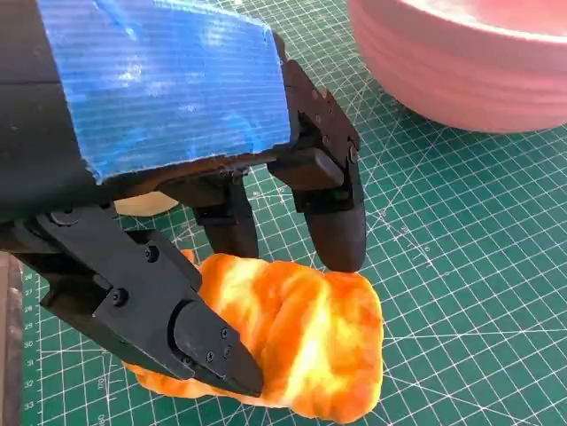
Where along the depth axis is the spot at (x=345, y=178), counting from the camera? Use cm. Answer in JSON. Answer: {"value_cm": 12.6}
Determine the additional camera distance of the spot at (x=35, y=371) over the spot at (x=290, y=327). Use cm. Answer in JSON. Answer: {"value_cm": 4.8}
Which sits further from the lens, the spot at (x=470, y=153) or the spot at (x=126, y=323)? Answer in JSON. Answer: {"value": "spot at (x=470, y=153)"}
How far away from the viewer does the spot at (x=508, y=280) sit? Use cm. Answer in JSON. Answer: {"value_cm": 17.8}
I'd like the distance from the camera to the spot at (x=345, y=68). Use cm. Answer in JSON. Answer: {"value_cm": 27.0}
